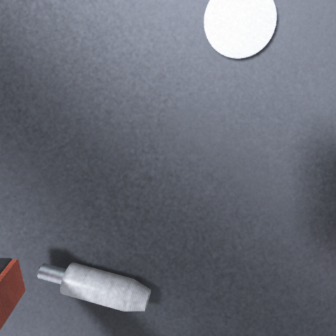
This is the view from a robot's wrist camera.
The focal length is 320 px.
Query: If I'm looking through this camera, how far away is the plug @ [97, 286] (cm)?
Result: Roughly 11.2 cm from the viewpoint.
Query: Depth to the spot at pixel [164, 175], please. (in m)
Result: Estimated at 0.107 m.
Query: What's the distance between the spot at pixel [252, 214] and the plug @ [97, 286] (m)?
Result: Somewhere around 0.058 m.
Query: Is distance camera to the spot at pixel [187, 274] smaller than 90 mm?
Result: no
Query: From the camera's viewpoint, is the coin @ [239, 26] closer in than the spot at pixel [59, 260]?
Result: yes
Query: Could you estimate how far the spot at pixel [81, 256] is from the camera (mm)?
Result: The camera is 122 mm from the spot at pixel [81, 256].
